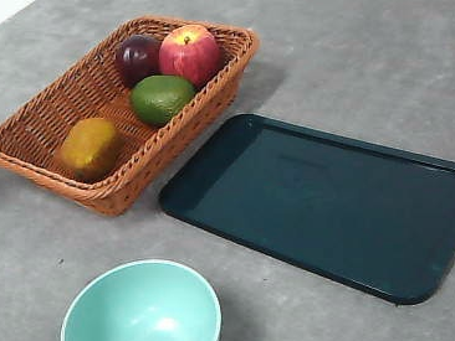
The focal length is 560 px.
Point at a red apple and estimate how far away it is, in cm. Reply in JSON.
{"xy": [190, 52], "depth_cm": 60.8}
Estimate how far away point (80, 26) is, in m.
0.877
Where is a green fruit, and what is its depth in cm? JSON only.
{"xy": [162, 99], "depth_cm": 59.8}
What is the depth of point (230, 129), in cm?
61.8
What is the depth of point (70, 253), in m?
0.553
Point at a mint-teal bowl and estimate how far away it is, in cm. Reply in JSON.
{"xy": [143, 319], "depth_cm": 45.7}
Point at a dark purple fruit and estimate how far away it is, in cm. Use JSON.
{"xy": [138, 60], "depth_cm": 64.7}
